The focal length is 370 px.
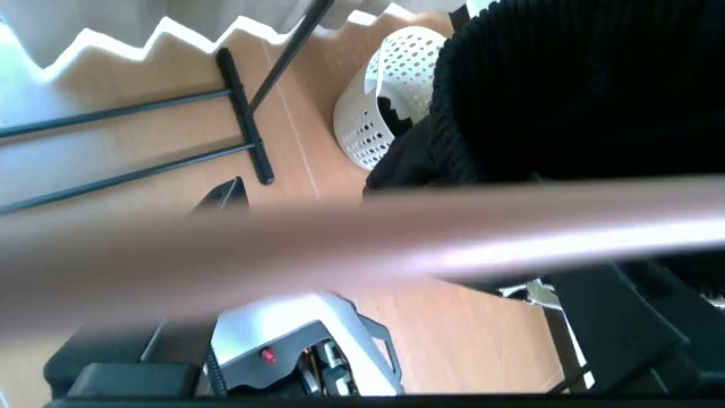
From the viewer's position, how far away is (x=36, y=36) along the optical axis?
2.442 ft

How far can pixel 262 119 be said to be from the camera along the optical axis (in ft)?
3.596

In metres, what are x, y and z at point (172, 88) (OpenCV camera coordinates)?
(-0.499, -0.310, 0.980)

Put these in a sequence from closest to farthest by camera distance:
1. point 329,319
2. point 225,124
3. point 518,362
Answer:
point 329,319, point 225,124, point 518,362

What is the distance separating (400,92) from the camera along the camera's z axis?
127.6 cm

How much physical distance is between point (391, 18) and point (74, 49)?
100.5cm

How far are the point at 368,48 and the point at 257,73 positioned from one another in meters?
0.434

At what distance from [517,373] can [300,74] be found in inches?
54.25

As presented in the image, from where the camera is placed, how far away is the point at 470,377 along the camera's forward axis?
133.0 cm

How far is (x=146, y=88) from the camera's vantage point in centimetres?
95.1

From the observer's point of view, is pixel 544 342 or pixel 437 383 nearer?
pixel 437 383

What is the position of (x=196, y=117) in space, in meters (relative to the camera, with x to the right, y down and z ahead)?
(-0.443, -0.238, 0.999)

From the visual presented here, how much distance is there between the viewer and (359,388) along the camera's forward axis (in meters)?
0.868

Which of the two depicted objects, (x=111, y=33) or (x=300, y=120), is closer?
(x=111, y=33)

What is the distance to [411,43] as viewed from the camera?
105.6 centimetres

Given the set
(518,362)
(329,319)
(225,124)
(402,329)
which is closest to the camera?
(329,319)

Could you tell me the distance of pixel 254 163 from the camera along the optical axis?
41.71 inches

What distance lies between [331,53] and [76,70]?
0.714 metres

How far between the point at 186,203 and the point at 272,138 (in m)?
0.307

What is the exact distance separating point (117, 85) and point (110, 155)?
183 mm

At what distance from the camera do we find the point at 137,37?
89.5 centimetres

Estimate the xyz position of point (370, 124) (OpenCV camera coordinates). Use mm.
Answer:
(31, -216, 989)

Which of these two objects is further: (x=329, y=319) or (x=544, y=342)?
(x=544, y=342)
